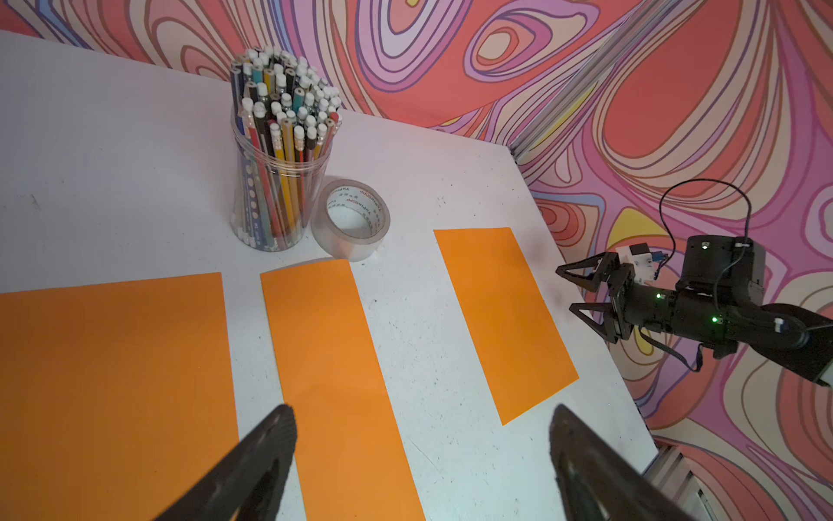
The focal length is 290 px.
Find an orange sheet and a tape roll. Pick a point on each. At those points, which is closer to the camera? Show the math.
Orange sheet: at (519, 344), depth ≈ 48.3 cm
Tape roll: at (351, 219), depth ≈ 42.9 cm
Depths: 42.9 < 48.3
Closer: tape roll
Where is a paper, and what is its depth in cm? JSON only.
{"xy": [354, 471], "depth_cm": 29.5}
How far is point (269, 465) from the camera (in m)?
0.081
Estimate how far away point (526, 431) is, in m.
0.415
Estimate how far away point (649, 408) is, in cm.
60.8
